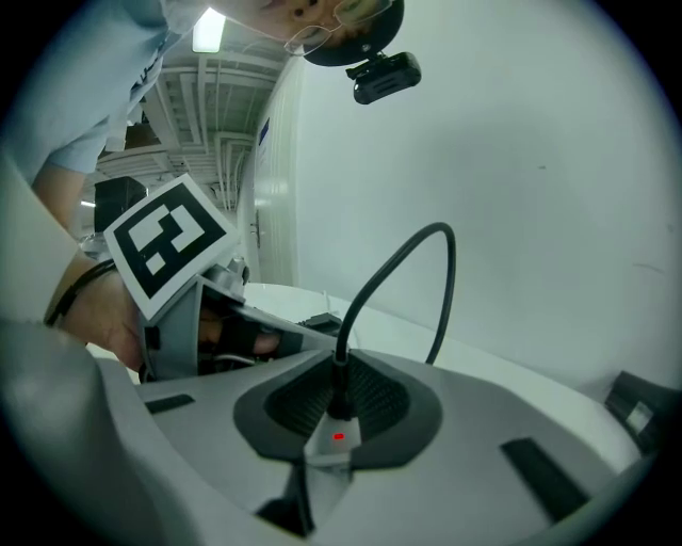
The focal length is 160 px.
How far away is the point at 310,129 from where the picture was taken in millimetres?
322

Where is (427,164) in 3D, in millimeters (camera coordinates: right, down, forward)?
(118, -147, 185)

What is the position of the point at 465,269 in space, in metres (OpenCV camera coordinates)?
(0.167, -0.002, 0.189)

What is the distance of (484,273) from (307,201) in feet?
1.342

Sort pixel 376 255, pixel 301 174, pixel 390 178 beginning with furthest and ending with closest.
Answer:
pixel 301 174, pixel 376 255, pixel 390 178

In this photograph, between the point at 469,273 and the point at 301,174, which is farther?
the point at 301,174

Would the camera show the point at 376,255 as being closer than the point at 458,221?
No

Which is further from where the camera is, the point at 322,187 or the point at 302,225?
the point at 302,225

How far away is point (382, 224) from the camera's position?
268 millimetres

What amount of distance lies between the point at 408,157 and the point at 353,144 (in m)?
0.119

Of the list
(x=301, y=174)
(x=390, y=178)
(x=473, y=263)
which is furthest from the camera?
(x=301, y=174)

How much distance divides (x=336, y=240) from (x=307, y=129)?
0.304 m

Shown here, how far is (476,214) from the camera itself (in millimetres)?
161

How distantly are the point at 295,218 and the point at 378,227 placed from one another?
0.985 ft

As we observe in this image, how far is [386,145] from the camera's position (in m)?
0.217

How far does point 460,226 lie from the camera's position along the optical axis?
18.0 centimetres

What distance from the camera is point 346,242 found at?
13.40 inches

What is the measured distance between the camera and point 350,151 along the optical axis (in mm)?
268

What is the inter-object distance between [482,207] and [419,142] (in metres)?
0.125

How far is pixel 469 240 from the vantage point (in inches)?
6.94

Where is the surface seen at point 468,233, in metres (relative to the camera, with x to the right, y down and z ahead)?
(0.162, -0.049, 0.175)

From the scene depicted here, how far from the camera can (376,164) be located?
0.786 feet

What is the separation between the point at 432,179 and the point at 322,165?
0.249 metres
